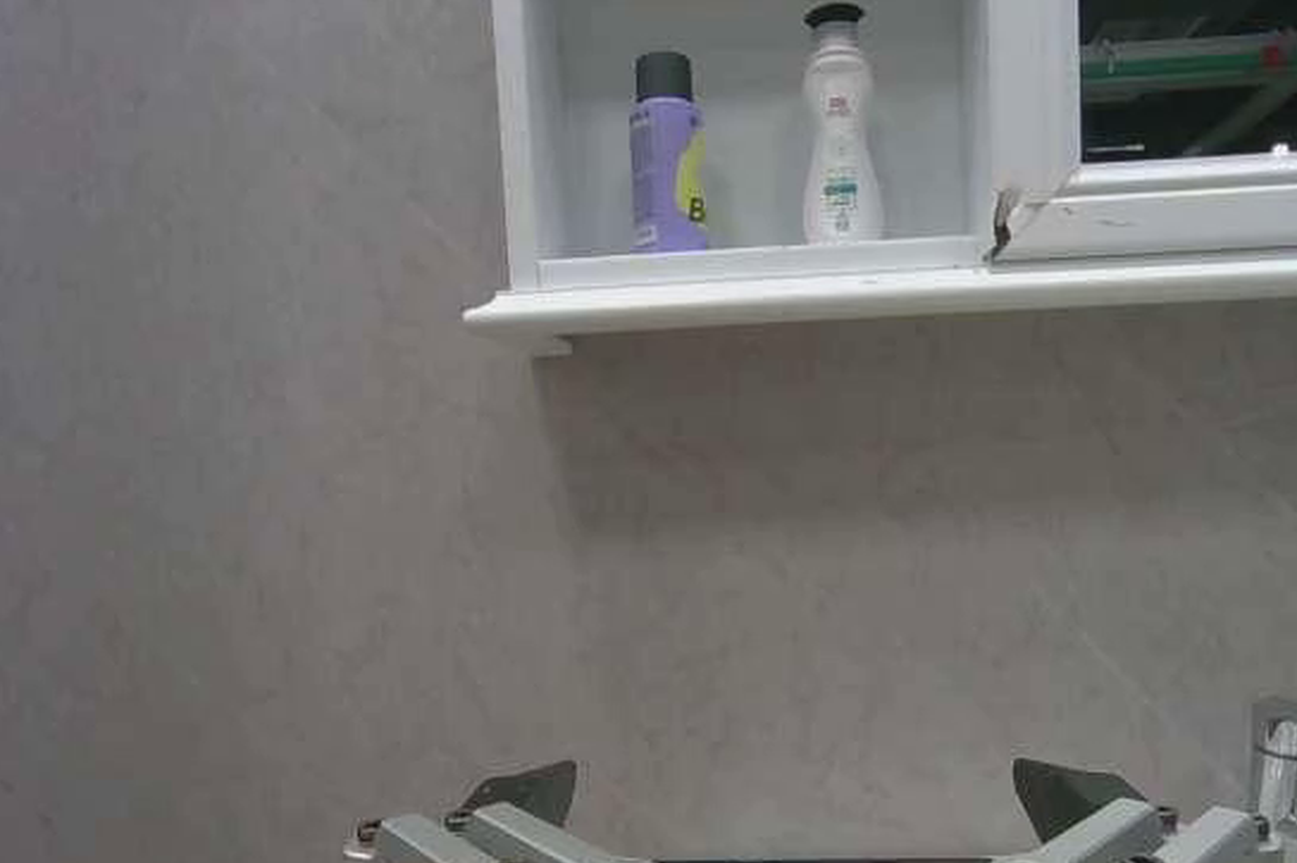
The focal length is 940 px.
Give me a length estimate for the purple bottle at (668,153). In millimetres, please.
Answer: approximately 114 millimetres
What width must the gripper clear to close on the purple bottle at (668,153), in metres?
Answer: approximately 0.037 metres
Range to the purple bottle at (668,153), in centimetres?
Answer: approximately 55.4 centimetres
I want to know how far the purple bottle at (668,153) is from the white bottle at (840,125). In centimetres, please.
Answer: approximately 10.4 centimetres
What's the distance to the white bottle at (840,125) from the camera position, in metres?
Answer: approximately 0.558 metres
